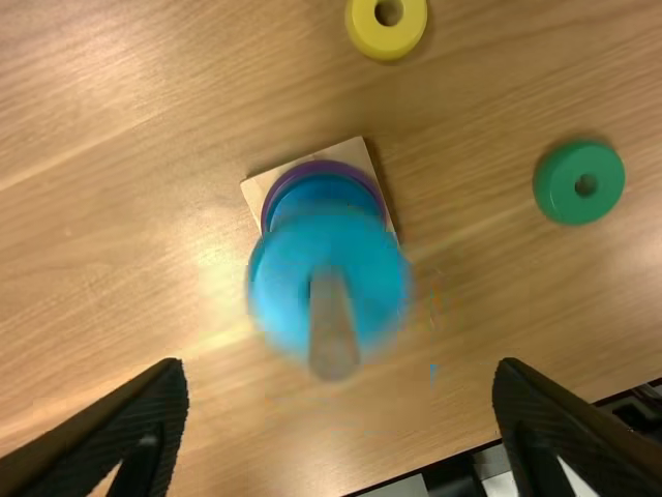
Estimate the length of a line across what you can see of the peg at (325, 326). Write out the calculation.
Real span ≈ 1.3 cm
Opposite edges: (309, 326), (352, 326)
Apparent span = 352 − 309 = 43 px
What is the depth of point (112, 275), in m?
0.290
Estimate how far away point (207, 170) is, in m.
0.273
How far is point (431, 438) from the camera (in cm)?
34.1
